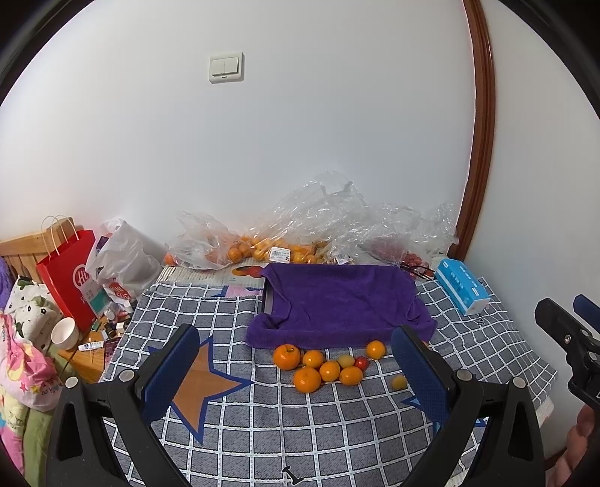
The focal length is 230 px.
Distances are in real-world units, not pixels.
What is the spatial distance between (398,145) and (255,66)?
0.444m

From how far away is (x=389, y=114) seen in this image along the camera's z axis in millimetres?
504

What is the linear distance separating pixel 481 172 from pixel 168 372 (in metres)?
0.883

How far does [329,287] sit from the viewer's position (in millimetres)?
521

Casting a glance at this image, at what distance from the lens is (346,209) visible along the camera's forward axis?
58.0 centimetres

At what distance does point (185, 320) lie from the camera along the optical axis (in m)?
0.415

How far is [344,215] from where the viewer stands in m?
0.575

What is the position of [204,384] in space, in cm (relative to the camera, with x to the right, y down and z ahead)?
(-14.2, 19.2, 30.0)

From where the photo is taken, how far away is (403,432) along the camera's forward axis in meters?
0.236

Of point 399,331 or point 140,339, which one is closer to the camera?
point 399,331

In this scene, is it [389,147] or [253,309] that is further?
[389,147]

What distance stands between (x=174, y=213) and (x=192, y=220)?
22.6 centimetres

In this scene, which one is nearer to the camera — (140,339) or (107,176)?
(140,339)

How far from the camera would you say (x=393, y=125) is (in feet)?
1.709

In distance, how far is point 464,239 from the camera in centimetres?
67.5

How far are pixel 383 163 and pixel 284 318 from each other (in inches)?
19.42

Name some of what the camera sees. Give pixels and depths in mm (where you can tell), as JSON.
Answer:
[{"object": "purple towel", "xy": [338, 304], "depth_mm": 475}, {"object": "red paper bag", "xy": [69, 277]}, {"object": "orange star", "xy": [199, 386], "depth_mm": 295}, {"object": "pale yellow fruit", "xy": [346, 360], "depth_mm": 341}]

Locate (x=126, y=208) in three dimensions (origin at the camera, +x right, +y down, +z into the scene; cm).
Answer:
(-54.4, -16.6, 57.9)
